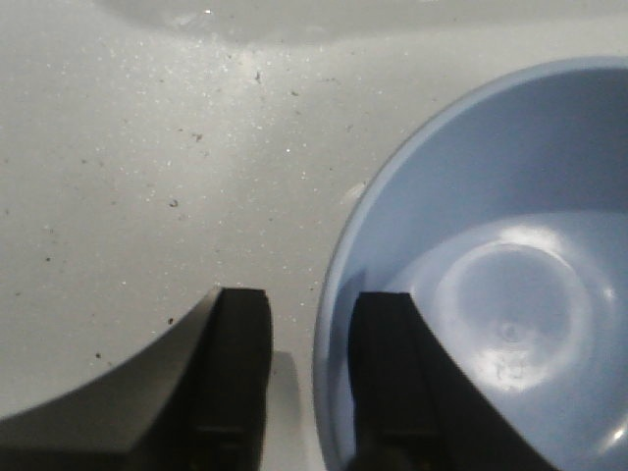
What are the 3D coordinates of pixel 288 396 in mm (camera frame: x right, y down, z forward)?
(-8, 60, 158)

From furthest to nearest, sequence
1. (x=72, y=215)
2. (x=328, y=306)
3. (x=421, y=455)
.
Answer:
(x=72, y=215), (x=328, y=306), (x=421, y=455)

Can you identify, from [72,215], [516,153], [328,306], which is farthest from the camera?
[72,215]

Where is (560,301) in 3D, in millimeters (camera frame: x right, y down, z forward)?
(80, 29, 159)

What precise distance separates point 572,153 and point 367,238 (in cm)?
6.7

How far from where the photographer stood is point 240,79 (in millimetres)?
166

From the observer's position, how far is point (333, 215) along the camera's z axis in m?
0.16

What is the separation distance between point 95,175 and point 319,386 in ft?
0.34

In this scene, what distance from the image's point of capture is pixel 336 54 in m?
0.17

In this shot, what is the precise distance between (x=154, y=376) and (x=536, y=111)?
0.357 ft

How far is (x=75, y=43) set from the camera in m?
0.16

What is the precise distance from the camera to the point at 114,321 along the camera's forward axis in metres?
0.16

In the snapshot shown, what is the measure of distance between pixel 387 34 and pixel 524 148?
6.5 centimetres

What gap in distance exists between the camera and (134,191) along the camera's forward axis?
0.16 metres

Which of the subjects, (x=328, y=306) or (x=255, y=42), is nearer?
(x=328, y=306)

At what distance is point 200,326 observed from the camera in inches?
3.71

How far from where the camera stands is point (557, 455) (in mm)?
152

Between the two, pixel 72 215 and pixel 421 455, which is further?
pixel 72 215

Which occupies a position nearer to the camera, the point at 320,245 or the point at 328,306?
the point at 328,306

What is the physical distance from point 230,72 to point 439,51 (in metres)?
0.07

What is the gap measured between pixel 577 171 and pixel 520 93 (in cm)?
4.2

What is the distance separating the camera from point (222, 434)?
2.86 inches

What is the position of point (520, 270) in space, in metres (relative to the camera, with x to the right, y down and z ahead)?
(0.068, 0.019, 0.160)
